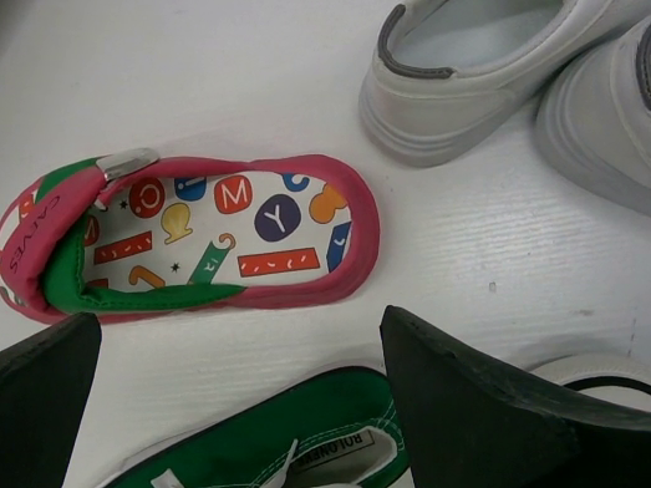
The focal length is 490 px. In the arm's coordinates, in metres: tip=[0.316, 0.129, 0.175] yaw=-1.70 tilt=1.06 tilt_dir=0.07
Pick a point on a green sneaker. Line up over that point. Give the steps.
Green sneaker: at (291, 466)
Going straight down, the gripper lands at: (332, 326)
Gap right in the picture: about -0.014 m
Gap up in the picture: about -0.068 m
Picture right, in the arm's axes = (cos(yaw), sin(yaw)) = (cos(-1.70), sin(-1.70)) = (-0.129, -0.992)
Picture up, in the arm's axes = (-sin(yaw), cos(yaw)) = (0.992, -0.129)
Move = gap right * picture right + gap up * picture up = -0.014 * (-0.129, -0.992) + (-0.068) * (0.992, -0.129) = (-0.066, 0.023) m
Target = tip + move = (0.316, 0.129) + (-0.066, 0.023) = (0.250, 0.152) m
Distance to move = sqrt((-0.066)^2 + 0.023^2) = 0.070 m
Lined up before moving (within 0.02 m)? 0.070 >= 0.02, so no
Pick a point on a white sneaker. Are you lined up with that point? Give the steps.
White sneaker: at (466, 51)
Going straight down, the gripper lands at: (332, 326)
Gap right in the picture: about 0.081 m
Gap up in the picture: about 0.142 m
Picture right, in the arm's axes = (cos(yaw), sin(yaw)) = (cos(-1.70), sin(-1.70)) = (-0.129, -0.992)
Picture up, in the arm's axes = (-sin(yaw), cos(yaw)) = (0.992, -0.129)
Move = gap right * picture right + gap up * picture up = 0.081 * (-0.129, -0.992) + 0.142 * (0.992, -0.129) = (0.130, -0.099) m
Target = tip + move = (0.316, 0.129) + (0.130, -0.099) = (0.446, 0.030) m
Distance to move = sqrt(0.130^2 + (-0.099)^2) = 0.163 m
Lined up (within 0.02 m)? 0.163 >= 0.02, so no
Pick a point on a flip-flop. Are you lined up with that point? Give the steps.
Flip-flop: at (127, 235)
Going straight down, the gripper lands at: (332, 326)
Gap right in the picture: about -0.117 m
Gap up in the picture: about 0.056 m
Picture right, in the arm's axes = (cos(yaw), sin(yaw)) = (cos(-1.70), sin(-1.70)) = (-0.129, -0.992)
Picture up, in the arm's axes = (-sin(yaw), cos(yaw)) = (0.992, -0.129)
Move = gap right * picture right + gap up * picture up = -0.117 * (-0.129, -0.992) + 0.056 * (0.992, -0.129) = (0.071, 0.109) m
Target = tip + move = (0.316, 0.129) + (0.071, 0.109) = (0.387, 0.238) m
Distance to move = sqrt(0.071^2 + 0.109^2) = 0.130 m
Lined up (within 0.02 m)? 0.130 >= 0.02, so no
